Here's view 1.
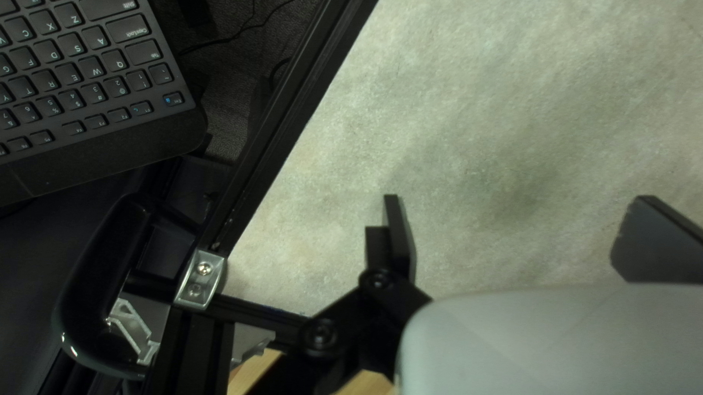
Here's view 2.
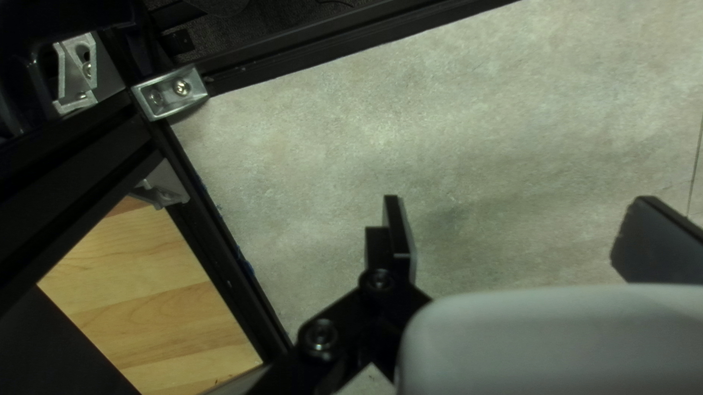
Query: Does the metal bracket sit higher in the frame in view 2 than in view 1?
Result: yes
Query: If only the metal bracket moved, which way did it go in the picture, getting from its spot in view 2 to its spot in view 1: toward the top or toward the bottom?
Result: toward the bottom
